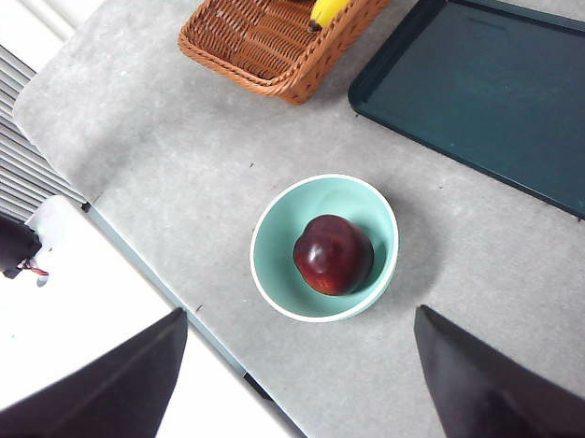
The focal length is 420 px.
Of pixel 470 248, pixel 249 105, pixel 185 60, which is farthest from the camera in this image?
pixel 185 60

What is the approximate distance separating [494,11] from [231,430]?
0.451 meters

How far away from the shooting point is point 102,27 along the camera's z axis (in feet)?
2.246

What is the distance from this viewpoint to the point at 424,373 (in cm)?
11.3

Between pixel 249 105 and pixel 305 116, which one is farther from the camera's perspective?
pixel 249 105

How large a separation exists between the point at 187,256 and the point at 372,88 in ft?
0.838

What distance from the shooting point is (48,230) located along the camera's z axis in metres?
0.528

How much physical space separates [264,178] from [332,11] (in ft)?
0.606

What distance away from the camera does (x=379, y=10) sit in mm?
464

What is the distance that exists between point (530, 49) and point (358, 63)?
0.531ft

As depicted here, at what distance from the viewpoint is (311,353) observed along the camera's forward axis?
34.7 centimetres

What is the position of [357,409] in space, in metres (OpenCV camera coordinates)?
(0.049, 0.143, 0.316)

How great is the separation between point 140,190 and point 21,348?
21.5cm

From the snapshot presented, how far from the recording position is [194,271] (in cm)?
42.4

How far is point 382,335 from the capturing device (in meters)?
0.331

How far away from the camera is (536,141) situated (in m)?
0.341

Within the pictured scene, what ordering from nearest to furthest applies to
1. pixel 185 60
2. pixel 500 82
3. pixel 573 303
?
pixel 573 303
pixel 500 82
pixel 185 60

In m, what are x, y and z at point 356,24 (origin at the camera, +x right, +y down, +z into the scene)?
(0.066, -0.202, 0.437)

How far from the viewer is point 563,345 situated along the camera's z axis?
0.924 ft

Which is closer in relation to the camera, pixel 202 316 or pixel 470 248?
pixel 470 248

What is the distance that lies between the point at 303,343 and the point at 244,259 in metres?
0.102

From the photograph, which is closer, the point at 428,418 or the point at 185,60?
the point at 428,418

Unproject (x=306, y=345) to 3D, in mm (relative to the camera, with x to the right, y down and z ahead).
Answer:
(12, 105, 351)
